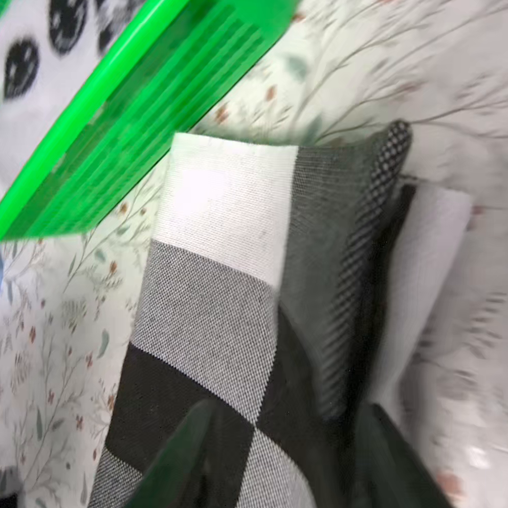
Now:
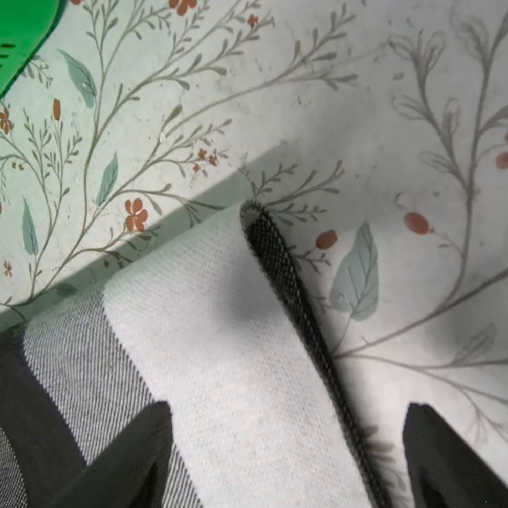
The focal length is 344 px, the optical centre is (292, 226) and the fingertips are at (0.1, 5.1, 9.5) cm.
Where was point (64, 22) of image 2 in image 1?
[287, 35]
